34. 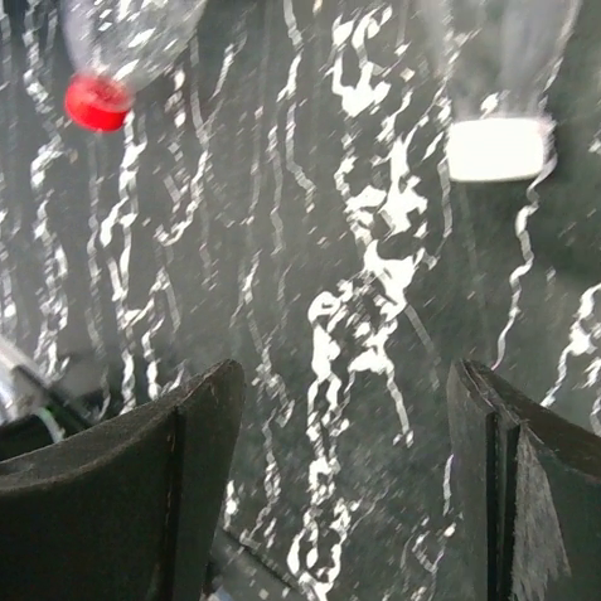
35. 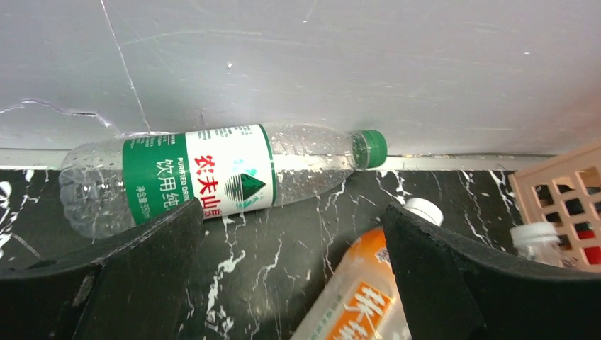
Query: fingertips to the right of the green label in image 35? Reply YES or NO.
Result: YES
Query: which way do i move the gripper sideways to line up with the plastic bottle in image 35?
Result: Left
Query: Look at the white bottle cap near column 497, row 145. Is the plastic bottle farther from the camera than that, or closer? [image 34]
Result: Farther
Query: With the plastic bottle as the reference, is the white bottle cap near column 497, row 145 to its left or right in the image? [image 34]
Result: Right
